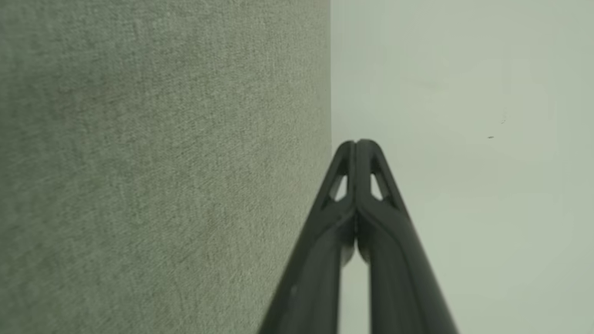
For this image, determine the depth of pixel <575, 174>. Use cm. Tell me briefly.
32.8 cm or so.

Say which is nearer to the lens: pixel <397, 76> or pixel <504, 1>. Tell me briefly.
Pixel <504, 1>.

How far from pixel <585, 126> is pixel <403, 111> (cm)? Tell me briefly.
Approximately 17.0 cm.

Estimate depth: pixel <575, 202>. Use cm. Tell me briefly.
About 33.9 cm.

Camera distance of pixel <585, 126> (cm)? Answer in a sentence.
I'd say 31.0 cm.

